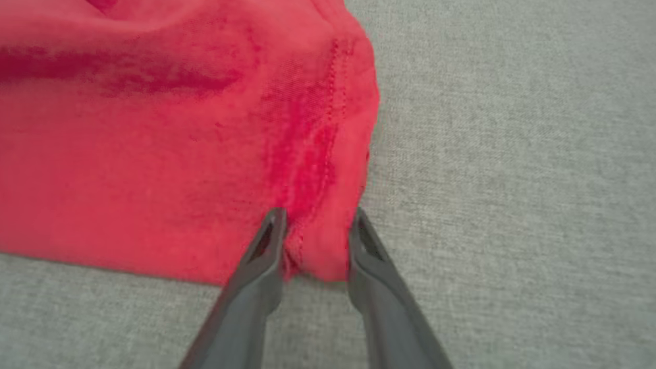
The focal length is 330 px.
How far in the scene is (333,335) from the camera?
92mm

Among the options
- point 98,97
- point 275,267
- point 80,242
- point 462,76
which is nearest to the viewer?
point 275,267

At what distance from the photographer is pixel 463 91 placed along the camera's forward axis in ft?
0.490

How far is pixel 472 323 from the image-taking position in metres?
0.096

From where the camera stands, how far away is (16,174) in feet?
0.347

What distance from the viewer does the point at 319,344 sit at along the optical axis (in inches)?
3.57

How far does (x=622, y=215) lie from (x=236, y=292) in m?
0.133

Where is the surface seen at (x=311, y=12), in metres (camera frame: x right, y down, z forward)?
(-0.007, -0.073, 0.139)

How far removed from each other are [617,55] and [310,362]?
21.4 centimetres

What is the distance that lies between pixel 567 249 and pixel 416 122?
0.068 metres

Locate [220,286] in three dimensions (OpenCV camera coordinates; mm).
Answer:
(-33, 31, 97)

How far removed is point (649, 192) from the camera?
4.89 inches

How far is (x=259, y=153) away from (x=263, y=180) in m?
0.010

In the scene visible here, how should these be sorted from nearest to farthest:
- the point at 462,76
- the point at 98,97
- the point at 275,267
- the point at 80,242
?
the point at 275,267 < the point at 80,242 < the point at 98,97 < the point at 462,76

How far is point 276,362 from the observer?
0.287 ft

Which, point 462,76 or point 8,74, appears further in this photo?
point 462,76

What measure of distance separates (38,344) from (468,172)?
15.1 centimetres

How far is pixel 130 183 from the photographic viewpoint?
0.108 metres

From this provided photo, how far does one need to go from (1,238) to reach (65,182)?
2.7 cm

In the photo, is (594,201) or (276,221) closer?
(276,221)

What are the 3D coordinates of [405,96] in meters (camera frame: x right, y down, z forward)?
(0.033, -0.038, 0.145)

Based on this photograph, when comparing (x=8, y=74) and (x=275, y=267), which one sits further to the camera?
(x=8, y=74)

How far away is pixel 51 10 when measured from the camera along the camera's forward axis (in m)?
0.113
